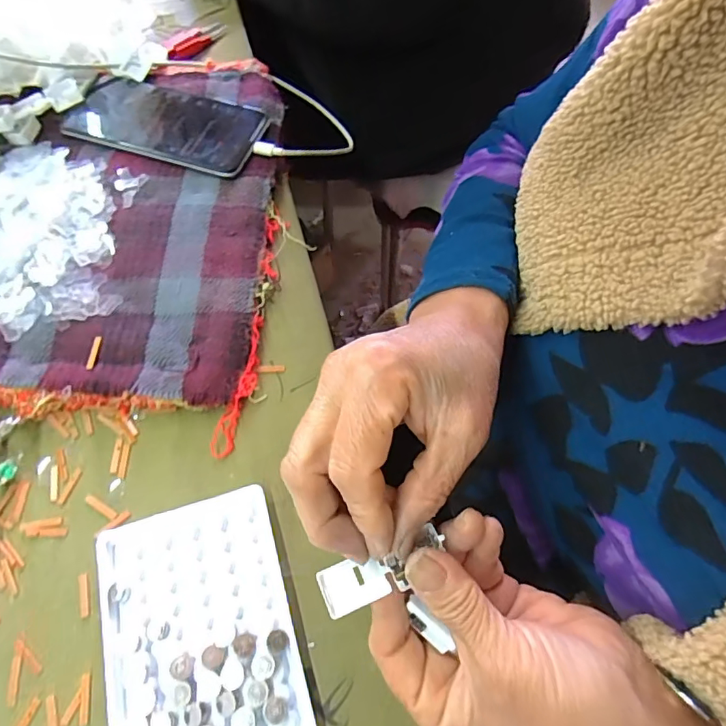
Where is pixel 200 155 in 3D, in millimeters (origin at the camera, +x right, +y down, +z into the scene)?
(-129, -164, 396)

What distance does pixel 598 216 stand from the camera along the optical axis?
238 millimetres

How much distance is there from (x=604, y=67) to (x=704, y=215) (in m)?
0.078

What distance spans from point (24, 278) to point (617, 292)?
1.206 ft

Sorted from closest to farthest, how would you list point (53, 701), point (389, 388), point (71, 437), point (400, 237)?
point (389, 388), point (53, 701), point (71, 437), point (400, 237)

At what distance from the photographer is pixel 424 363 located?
0.199m

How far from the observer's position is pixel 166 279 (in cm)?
35.1

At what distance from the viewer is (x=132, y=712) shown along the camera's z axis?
24.1 cm

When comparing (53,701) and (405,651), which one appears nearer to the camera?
(405,651)

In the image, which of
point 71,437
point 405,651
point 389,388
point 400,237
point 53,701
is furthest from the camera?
point 400,237

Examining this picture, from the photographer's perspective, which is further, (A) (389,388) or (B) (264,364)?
(B) (264,364)

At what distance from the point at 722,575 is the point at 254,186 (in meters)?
0.369

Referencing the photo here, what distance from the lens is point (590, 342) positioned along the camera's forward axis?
0.808 feet

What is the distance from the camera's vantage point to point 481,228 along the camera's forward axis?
0.980ft

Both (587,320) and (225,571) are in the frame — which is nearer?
(587,320)

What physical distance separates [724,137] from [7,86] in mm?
499

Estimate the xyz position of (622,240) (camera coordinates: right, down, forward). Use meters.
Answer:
(0.118, -0.056, 0.227)

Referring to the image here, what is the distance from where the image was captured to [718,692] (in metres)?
0.175

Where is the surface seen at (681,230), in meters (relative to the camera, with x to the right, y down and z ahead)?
(0.132, -0.055, 0.207)

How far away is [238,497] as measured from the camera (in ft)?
0.943

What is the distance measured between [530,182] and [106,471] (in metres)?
0.298

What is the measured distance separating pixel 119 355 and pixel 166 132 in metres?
0.199

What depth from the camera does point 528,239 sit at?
266 mm
